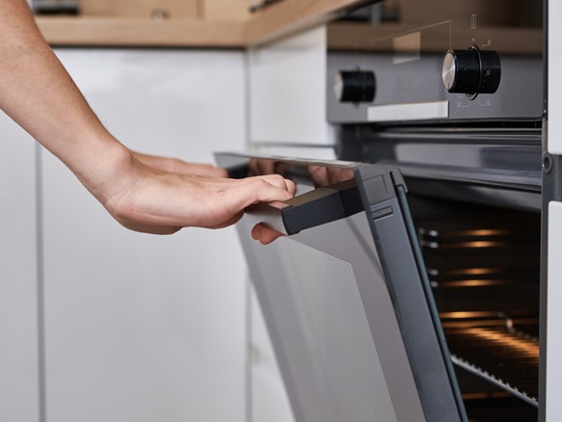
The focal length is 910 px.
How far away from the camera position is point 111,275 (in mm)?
1602

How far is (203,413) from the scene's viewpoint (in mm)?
1663

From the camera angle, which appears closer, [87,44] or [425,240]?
[425,240]

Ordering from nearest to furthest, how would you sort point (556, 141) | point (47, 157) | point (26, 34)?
point (556, 141) < point (26, 34) < point (47, 157)

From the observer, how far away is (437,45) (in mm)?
843

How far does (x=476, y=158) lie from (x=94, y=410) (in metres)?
1.04

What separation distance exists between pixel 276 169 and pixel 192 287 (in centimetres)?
82

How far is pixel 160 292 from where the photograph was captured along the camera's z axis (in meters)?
1.62

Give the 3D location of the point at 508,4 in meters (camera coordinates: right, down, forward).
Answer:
(0.18, -0.16, 0.72)

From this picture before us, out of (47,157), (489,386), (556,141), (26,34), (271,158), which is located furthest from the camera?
(47,157)

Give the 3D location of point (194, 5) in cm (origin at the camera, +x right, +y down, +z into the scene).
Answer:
(-20, -48, 212)

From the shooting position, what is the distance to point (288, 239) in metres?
0.89

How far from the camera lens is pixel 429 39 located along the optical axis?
2.82ft

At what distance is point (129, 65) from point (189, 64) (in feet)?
0.34

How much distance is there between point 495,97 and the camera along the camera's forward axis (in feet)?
2.36

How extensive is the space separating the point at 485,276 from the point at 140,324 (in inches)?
29.6

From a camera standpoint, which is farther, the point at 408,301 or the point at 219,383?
the point at 219,383

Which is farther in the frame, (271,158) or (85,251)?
(85,251)

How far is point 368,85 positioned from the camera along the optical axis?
1028 millimetres

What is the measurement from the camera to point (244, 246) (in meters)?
1.15

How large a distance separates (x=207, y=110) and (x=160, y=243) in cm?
25

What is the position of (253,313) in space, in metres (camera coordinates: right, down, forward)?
(-0.05, 0.18, 1.65)

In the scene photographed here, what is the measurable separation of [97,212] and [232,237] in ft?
0.79
